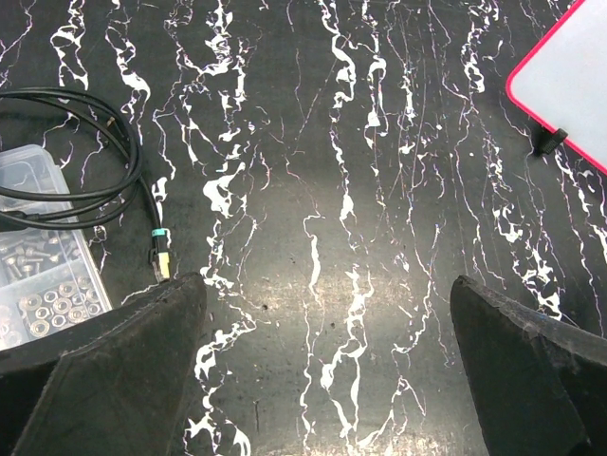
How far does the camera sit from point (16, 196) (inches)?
I'd estimate 11.7 in.
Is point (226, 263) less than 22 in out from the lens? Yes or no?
yes
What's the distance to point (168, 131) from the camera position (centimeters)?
It's about 40.1 cm away.
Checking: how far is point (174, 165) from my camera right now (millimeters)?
The camera is 392 mm from point (174, 165).
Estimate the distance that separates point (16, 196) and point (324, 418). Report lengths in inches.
Approximately 11.4 in.
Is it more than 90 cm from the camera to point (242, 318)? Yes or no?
no
